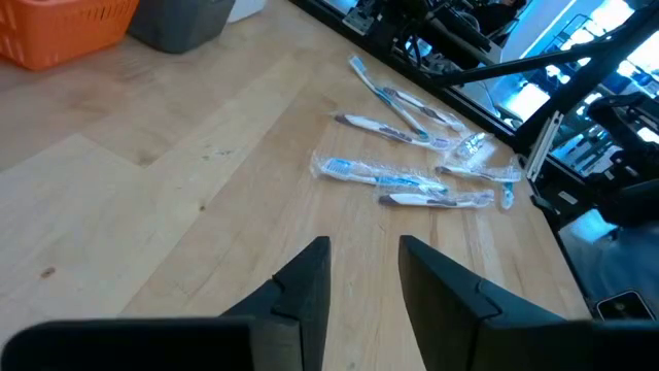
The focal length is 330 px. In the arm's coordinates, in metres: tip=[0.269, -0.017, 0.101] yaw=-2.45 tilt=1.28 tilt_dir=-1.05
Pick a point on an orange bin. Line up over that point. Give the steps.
Orange bin: pixel (54, 30)
Spot straight below the gripper: (248, 368)
Error right in the picture ≈ -0.179 m
Error up in the picture ≈ 0.154 m
Picture right, in the arm's axes = (cos(yaw), sin(yaw)) = (cos(-2.45), sin(-2.45)) = (-0.770, -0.638)
Picture up, in the arm's axes = (-sin(yaw), cos(yaw)) = (0.638, -0.770)
Move = error right × picture right + error up × picture up = -0.179 × (-0.770, -0.638) + 0.154 × (0.638, -0.770) = (0.236, -0.004) m
New position = tip + move = (0.269, -0.017) + (0.236, -0.004) = (0.505, -0.021) m
Length of the move = √(0.236² + (-0.004)²) = 0.236 m
Lined up already (within 0.02 m)? 0.236 ≥ 0.02, so no
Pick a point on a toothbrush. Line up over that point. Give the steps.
Toothbrush: pixel (438, 144)
Spot straight below the gripper: (248, 368)
Error right in the picture ≈ 0.209 m
Error up in the picture ≈ 0.345 m
Picture right, in the arm's axes = (cos(yaw), sin(yaw)) = (cos(-2.45), sin(-2.45)) = (-0.770, -0.638)
Picture up, in the arm's axes = (-sin(yaw), cos(yaw)) = (0.638, -0.770)
Move = error right × picture right + error up × picture up = 0.209 × (-0.770, -0.638) + 0.345 × (0.638, -0.770) = (0.059, -0.399) m
New position = tip + move = (0.269, -0.017) + (0.059, -0.399) = (0.328, -0.416) m
Length of the move = √(0.059² + (-0.399)²) = 0.403 m
Lined up already (within 0.02 m)? 0.403 ≥ 0.02, so no
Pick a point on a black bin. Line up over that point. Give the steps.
Black bin: pixel (175, 25)
Spot straight below the gripper: (248, 368)
Error right in the picture ≈ -0.139 m
Error up in the picture ≈ 0.253 m
Picture right, in the arm's axes = (cos(yaw), sin(yaw)) = (cos(-2.45), sin(-2.45)) = (-0.770, -0.638)
Picture up, in the arm's axes = (-sin(yaw), cos(yaw)) = (0.638, -0.770)
Move = error right × picture right + error up × picture up = -0.139 × (-0.770, -0.638) + 0.253 × (0.638, -0.770) = (0.268, -0.106) m
New position = tip + move = (0.269, -0.017) + (0.268, -0.106) = (0.537, -0.123) m
Length of the move = √(0.268² + (-0.106)²) = 0.288 m
Lined up already (within 0.02 m)? 0.288 ≥ 0.02, so no
